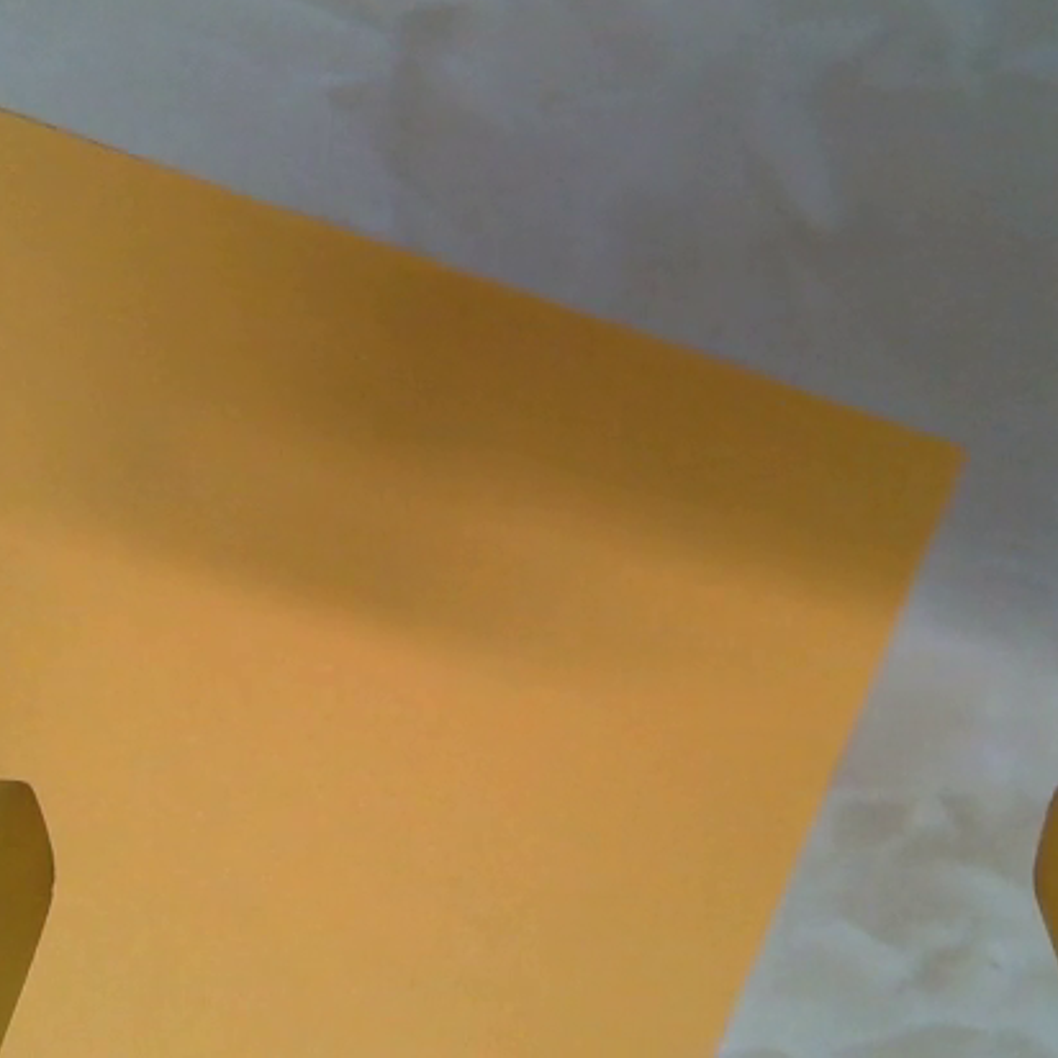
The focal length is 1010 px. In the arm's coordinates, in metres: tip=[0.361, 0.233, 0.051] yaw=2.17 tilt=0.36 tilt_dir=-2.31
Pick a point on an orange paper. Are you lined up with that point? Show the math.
Orange paper: pixel (417, 622)
Where the gripper would land: (570, 687)
Error right in the image ~ -0.020 m
Error up in the image ~ 0.009 m
Image right, in the arm's axes = (cos(yaw), sin(yaw)) = (cos(2.17), sin(2.17)) = (-0.564, 0.826)
Image up, in the arm's axes = (-sin(yaw), cos(yaw)) = (-0.826, -0.564)
Move = error right * image right + error up * image up = -0.020 * (-0.564, 0.826) + 0.009 * (-0.826, -0.564) = (0.004, -0.022) m
New position = tip + move = (0.361, 0.233) + (0.004, -0.022) = (0.365, 0.211) m
Distance to move = sqrt(0.004**2 + (-0.022)**2) = 0.022 m
Lined up (within 0.02 m)? 0.022 >= 0.02, so no
